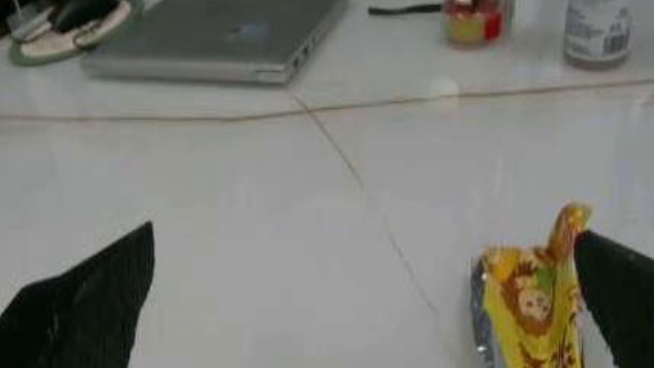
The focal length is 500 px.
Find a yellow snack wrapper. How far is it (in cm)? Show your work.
Location: (533, 327)
Edges: (487, 318), (576, 316)
Size in pixels = sqrt((576 - 487)**2 + (318 - 316)**2) = 89 px
Physical size ~ 4.2 cm
Distance = focal length * physical size / size in pixels = 500 * 4.2 / 89 = 23.6 cm
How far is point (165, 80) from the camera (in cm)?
60.9
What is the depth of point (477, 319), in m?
0.28
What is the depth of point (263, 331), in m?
0.32
